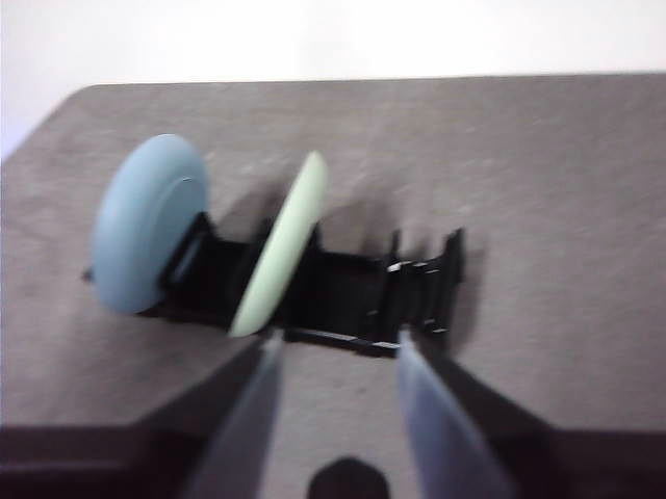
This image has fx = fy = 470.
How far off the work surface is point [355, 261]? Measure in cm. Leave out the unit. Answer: 1.8
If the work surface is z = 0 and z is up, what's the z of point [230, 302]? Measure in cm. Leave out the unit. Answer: 2.4
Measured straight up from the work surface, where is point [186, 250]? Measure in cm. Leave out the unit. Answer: 6.1
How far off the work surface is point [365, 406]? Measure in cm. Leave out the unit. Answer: 0.0
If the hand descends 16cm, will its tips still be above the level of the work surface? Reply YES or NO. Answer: YES
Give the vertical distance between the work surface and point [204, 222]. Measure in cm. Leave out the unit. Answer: 6.1
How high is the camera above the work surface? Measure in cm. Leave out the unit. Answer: 44.5
